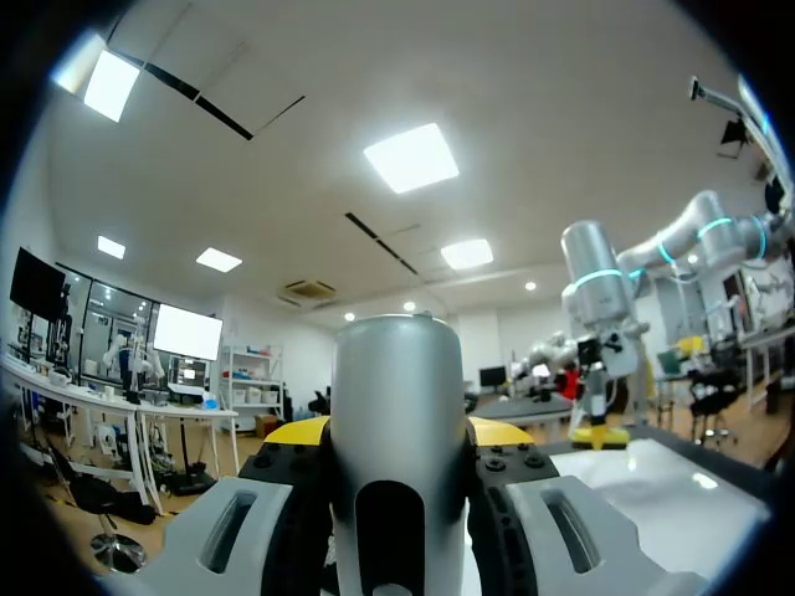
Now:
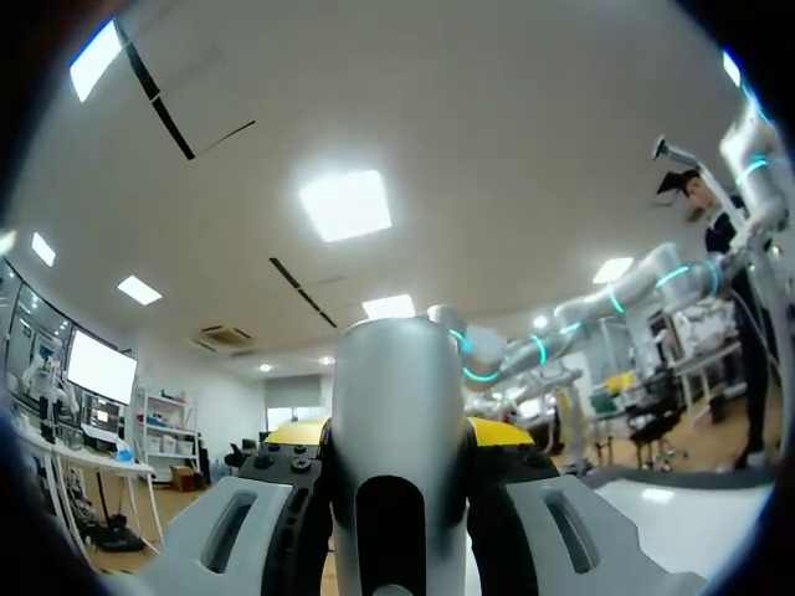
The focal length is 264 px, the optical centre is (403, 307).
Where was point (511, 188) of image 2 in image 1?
[572, 131]
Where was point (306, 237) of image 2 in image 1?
[377, 191]
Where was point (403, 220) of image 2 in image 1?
[470, 167]
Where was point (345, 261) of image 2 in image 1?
[419, 210]
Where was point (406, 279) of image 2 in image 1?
[483, 224]
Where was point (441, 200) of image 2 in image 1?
[505, 146]
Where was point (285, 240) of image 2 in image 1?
[356, 196]
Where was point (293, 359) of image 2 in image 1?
[377, 306]
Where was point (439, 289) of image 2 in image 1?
[516, 233]
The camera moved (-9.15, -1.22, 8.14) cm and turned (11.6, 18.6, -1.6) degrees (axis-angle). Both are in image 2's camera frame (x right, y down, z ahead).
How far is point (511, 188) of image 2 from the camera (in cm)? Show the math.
Same point in image 1: (572, 131)
Lens distortion: too large to triangulate
Depth by eye ≈ 192.8 cm
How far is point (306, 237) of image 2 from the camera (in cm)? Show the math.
Same point in image 1: (377, 191)
Lens distortion: too large to triangulate
Depth by eye ≈ 215.0 cm
